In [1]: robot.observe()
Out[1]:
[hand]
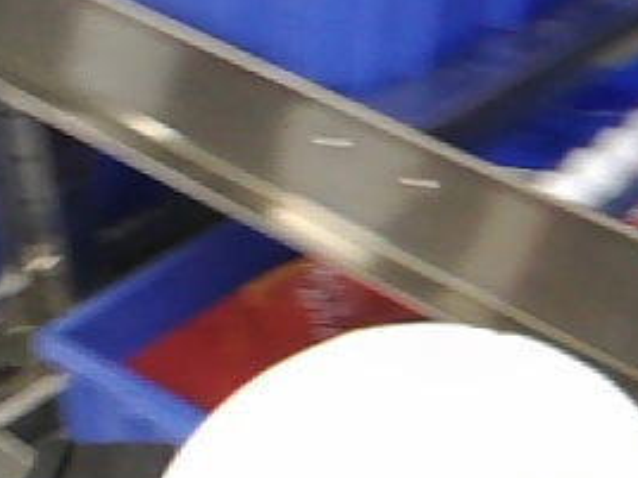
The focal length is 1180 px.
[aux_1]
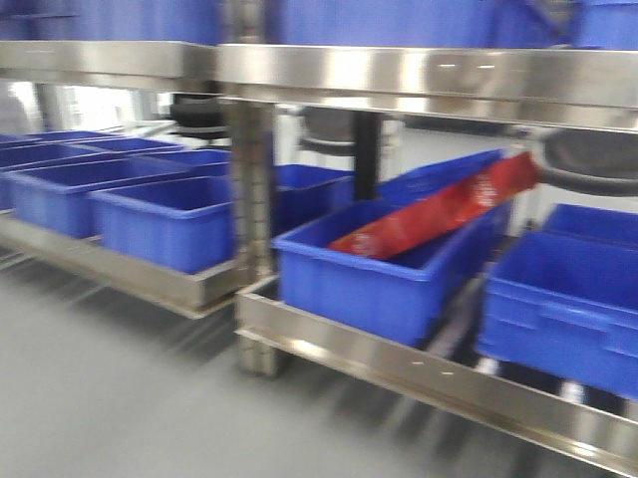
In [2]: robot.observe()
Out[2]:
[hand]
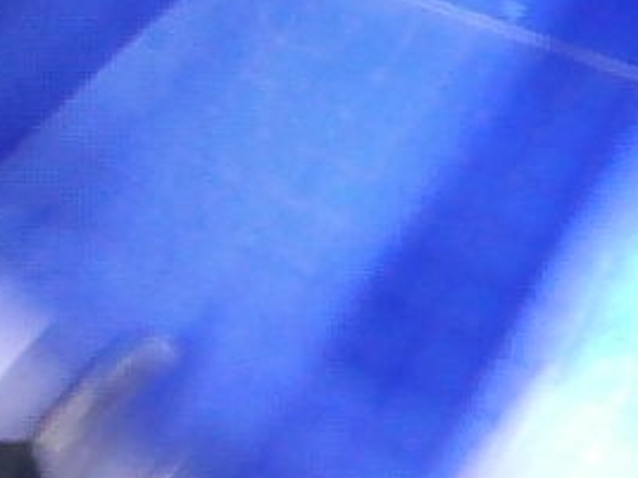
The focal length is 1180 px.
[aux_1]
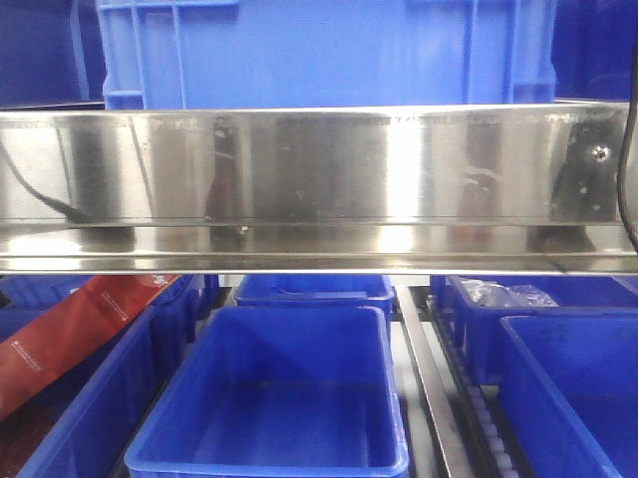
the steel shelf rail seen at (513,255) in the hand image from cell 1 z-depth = 59.3 cm
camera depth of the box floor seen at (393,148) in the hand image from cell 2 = 40.0 cm
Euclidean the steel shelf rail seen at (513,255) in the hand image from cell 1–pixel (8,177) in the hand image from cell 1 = 67.4 cm
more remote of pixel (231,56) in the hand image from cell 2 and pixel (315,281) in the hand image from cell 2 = pixel (231,56) in the hand image from cell 2
